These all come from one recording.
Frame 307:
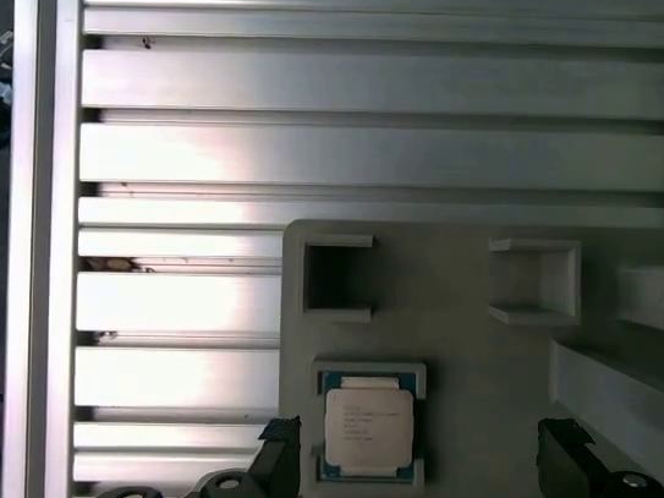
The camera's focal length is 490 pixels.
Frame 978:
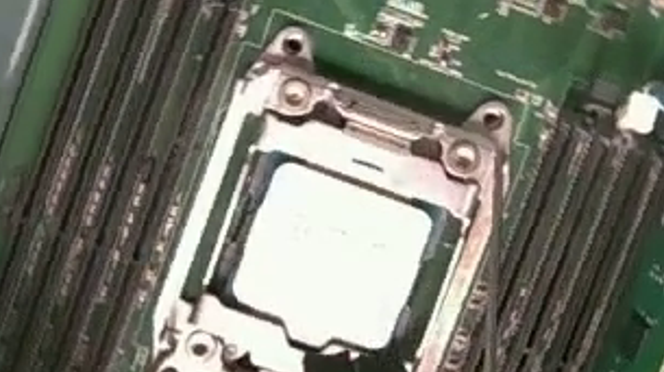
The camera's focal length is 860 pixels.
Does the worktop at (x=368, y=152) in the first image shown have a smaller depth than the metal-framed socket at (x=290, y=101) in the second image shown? Nope.
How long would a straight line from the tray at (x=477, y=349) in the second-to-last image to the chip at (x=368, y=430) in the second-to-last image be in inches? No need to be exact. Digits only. 3
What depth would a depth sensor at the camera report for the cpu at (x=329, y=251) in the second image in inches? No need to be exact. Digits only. 9
